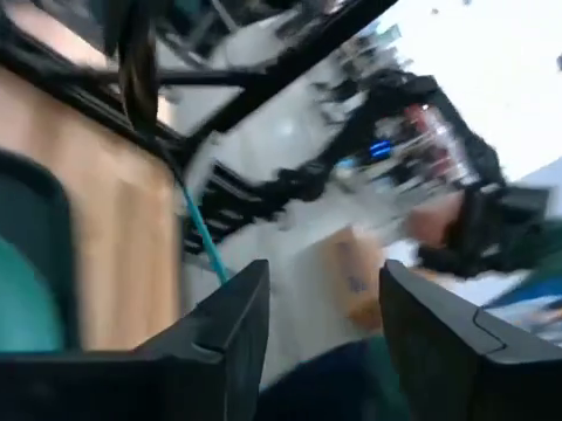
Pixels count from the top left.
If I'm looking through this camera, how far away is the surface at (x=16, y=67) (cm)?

50.1cm.

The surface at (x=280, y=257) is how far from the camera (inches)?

99.7in.

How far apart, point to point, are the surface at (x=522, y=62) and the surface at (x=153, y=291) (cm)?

457.5cm.

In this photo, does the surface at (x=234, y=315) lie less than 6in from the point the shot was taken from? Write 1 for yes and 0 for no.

1

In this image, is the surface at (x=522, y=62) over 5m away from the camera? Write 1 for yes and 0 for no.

0

